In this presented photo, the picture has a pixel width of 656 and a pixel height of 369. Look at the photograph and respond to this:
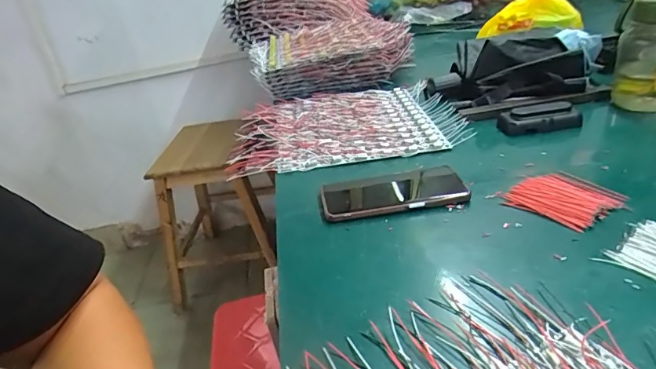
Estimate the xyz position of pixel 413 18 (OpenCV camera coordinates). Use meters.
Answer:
(0.244, -0.471, 1.241)

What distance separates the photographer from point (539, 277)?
1.210ft

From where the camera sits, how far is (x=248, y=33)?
1220 millimetres

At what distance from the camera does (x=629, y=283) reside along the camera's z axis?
34.9 centimetres

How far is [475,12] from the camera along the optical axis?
1162mm

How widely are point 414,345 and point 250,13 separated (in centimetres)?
111.7

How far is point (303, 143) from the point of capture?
65.9 cm

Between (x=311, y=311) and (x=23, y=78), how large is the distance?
4.979 feet

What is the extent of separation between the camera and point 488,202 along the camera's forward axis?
478 mm

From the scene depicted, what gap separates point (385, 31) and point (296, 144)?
0.399m

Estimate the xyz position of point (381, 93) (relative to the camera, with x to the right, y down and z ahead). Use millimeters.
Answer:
(103, -175, 836)

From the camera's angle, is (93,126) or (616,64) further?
(93,126)

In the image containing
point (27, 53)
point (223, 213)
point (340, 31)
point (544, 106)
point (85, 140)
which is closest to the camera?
point (544, 106)

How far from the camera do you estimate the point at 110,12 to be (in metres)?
1.458

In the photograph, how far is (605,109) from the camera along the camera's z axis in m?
0.660

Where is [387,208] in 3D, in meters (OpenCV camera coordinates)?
(0.064, 0.026, 0.475)

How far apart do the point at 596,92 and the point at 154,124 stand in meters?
1.384

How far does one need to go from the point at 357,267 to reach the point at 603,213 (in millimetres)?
247

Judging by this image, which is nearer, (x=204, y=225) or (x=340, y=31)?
(x=340, y=31)

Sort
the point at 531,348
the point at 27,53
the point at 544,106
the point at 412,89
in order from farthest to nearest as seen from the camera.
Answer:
the point at 27,53, the point at 412,89, the point at 544,106, the point at 531,348

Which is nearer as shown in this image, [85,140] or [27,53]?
[27,53]

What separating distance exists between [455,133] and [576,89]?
193 mm

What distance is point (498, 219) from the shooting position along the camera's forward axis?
0.448m
